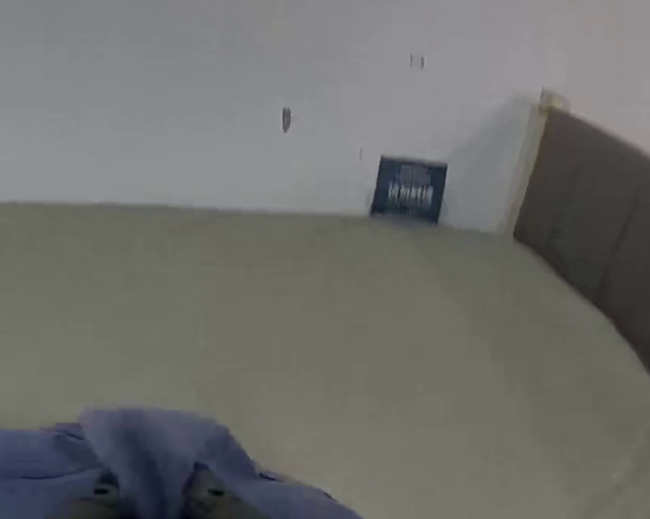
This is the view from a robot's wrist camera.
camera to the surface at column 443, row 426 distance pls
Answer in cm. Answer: 48.5 centimeters
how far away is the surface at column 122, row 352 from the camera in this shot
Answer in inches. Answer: 18.7 inches
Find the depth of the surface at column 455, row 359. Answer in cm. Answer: 59.0 centimeters
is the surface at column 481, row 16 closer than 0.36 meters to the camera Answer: no
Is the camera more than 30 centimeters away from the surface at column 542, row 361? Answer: yes
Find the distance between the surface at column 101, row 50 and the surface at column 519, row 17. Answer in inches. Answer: 36.1 inches
